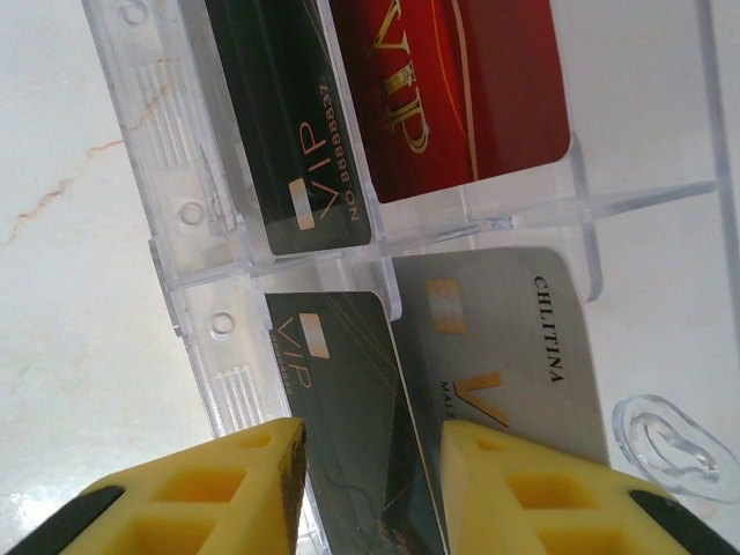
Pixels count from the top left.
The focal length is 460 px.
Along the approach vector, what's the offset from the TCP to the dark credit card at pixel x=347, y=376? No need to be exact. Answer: Estimated 0.01 metres.
